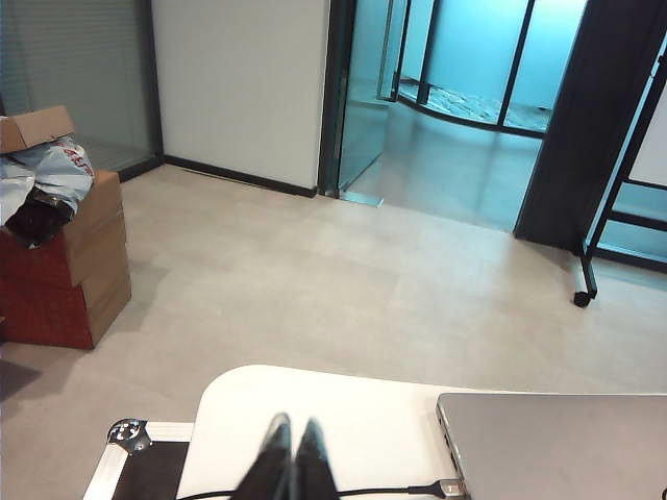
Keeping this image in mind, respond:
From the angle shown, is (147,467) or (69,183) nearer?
(147,467)

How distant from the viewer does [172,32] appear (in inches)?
97.69

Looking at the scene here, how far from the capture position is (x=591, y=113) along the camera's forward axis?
6.754 ft

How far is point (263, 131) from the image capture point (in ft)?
8.41

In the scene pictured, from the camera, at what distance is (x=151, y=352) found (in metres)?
1.44

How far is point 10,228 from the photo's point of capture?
1.08 meters

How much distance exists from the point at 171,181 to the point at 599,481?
2.60 meters

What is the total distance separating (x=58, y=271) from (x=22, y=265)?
0.10m

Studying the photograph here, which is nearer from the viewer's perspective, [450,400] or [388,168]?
[450,400]

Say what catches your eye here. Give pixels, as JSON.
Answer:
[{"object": "small silvery plug", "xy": [448, 485]}]

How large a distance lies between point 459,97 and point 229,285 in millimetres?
2733

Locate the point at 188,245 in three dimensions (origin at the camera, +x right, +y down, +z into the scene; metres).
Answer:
(-0.660, -0.025, 2.028)

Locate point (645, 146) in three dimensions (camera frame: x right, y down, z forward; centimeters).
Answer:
(115.3, -40.0, 180.8)

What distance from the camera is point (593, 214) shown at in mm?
2229

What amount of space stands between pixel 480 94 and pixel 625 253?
176.7 centimetres

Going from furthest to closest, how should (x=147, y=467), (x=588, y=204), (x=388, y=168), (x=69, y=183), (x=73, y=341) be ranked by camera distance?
(x=388, y=168)
(x=588, y=204)
(x=73, y=341)
(x=69, y=183)
(x=147, y=467)

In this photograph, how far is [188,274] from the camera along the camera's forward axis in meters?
1.83

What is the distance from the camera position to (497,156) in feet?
11.93
